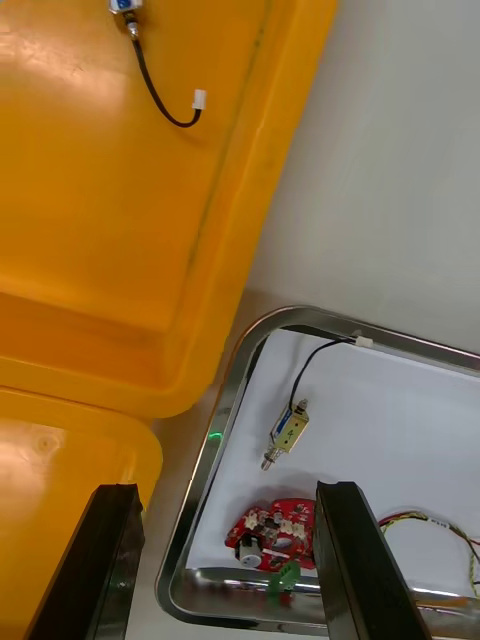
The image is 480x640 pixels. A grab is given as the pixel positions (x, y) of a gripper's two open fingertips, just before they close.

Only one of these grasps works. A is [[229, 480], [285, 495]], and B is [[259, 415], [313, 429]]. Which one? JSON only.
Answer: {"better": "B", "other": "misses"}

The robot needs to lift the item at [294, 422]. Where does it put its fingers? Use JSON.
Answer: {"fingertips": [[262, 415], [310, 429]]}

